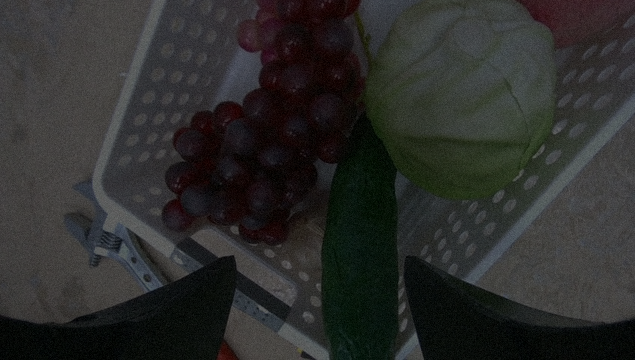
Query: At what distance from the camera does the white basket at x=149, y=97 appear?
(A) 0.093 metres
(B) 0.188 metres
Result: B
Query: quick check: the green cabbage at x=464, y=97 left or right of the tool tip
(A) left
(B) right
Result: B
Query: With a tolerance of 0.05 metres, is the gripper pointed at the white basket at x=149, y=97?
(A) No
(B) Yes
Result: A
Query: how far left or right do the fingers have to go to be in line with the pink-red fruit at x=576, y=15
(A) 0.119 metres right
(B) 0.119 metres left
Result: A
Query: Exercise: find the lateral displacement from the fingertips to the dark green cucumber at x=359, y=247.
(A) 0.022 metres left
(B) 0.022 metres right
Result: B
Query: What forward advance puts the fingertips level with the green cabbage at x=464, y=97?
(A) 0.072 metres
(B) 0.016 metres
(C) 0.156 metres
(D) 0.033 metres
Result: D
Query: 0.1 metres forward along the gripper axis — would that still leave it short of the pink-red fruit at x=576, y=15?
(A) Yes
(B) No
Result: B
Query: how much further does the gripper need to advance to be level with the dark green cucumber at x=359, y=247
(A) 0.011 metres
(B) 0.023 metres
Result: B
